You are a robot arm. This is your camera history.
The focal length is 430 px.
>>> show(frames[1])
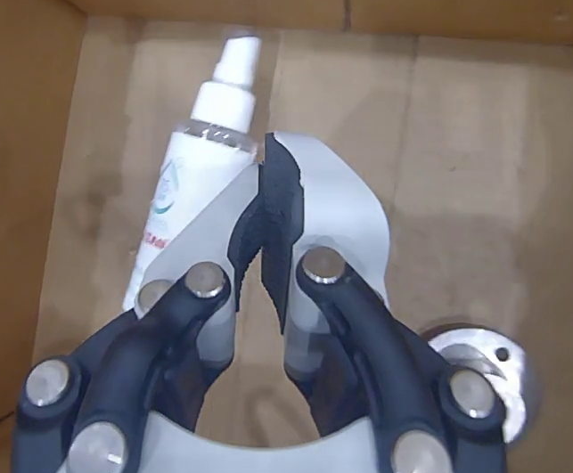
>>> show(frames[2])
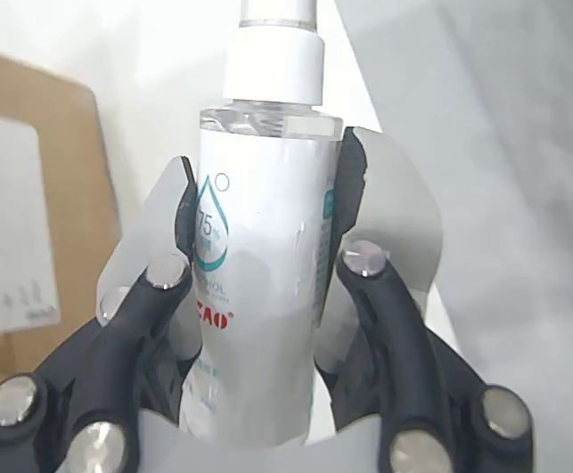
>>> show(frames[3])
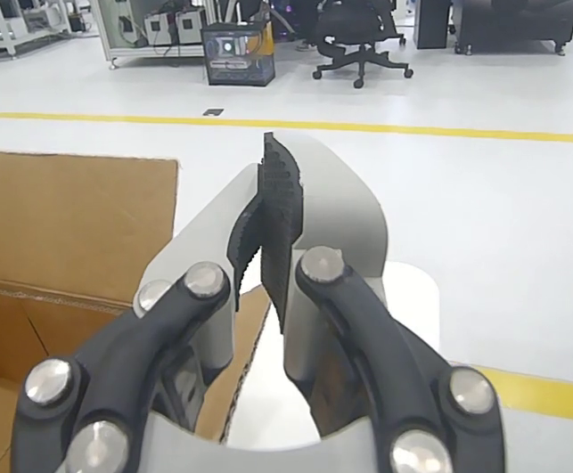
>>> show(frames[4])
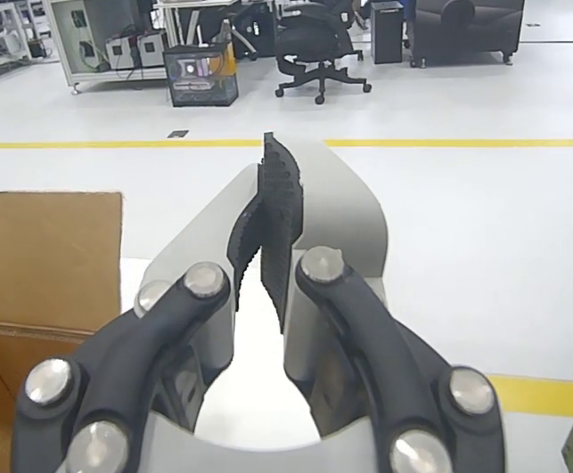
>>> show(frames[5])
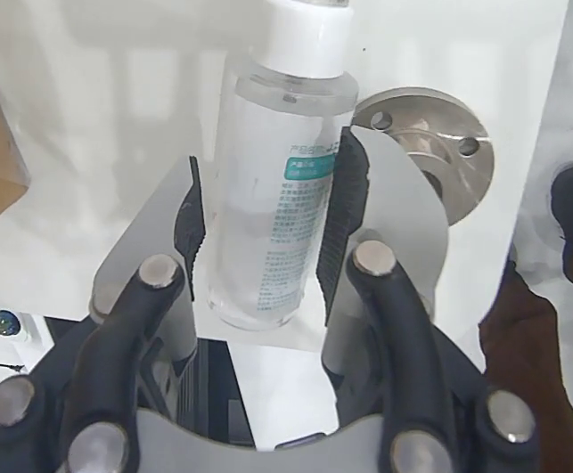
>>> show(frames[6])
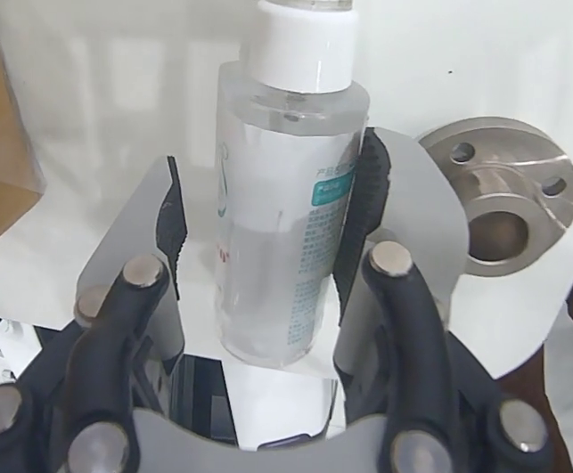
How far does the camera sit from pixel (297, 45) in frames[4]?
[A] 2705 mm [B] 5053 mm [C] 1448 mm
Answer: A
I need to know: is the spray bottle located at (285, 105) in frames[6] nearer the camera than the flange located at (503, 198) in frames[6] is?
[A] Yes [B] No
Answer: A
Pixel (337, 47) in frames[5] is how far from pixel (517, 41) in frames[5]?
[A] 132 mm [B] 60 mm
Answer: B
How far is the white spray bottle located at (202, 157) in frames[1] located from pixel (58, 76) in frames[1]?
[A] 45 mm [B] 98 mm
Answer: B
